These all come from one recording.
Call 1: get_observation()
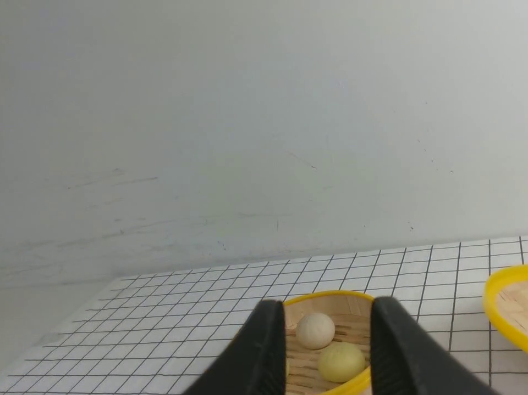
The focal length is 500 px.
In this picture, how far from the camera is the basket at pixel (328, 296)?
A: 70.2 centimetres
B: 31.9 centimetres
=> A: 70.2 centimetres
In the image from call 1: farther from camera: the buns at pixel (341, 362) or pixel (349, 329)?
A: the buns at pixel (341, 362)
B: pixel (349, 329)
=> B: pixel (349, 329)
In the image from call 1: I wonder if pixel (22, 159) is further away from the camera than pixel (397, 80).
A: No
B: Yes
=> B: Yes
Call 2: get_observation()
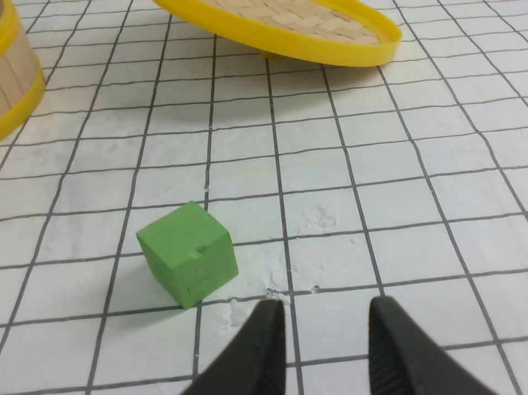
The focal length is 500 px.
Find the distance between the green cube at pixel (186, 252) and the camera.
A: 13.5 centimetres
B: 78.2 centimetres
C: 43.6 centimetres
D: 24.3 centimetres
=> D: 24.3 centimetres
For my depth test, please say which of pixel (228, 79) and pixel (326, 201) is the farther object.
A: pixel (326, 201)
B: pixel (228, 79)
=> B: pixel (228, 79)
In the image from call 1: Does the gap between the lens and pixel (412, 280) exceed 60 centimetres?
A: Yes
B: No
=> A: Yes
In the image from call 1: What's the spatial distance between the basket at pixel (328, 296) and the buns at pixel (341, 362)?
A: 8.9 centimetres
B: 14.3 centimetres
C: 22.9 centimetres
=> B: 14.3 centimetres
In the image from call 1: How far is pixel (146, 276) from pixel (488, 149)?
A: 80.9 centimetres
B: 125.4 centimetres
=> A: 80.9 centimetres
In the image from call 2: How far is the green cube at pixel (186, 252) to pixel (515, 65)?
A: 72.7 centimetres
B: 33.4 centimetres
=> B: 33.4 centimetres
